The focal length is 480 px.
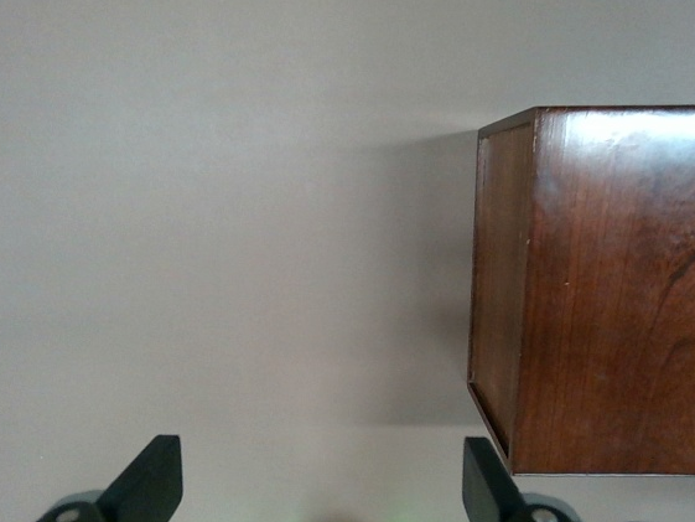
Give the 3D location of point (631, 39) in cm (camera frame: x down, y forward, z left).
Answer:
(-26.8, 58.3, -34.2)

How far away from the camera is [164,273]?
2.148 ft

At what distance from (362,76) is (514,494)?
1.861 feet

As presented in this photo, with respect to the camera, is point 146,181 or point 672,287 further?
point 146,181

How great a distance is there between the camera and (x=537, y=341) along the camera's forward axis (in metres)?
0.435

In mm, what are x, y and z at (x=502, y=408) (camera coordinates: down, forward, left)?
(154, 493, -162)

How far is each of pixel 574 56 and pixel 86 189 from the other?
644mm

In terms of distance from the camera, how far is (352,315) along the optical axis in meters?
0.655

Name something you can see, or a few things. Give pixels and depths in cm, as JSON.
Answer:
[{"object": "box", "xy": [607, 288], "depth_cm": 42.4}]

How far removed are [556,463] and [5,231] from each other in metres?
0.736

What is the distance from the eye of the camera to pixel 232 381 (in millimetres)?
678

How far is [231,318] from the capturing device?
662mm

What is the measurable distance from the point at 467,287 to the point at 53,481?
26.87 inches

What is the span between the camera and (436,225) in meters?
0.629

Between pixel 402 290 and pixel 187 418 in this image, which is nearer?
pixel 402 290

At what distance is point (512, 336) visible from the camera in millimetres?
462

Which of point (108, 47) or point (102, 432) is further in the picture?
point (102, 432)

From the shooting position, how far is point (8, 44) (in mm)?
611
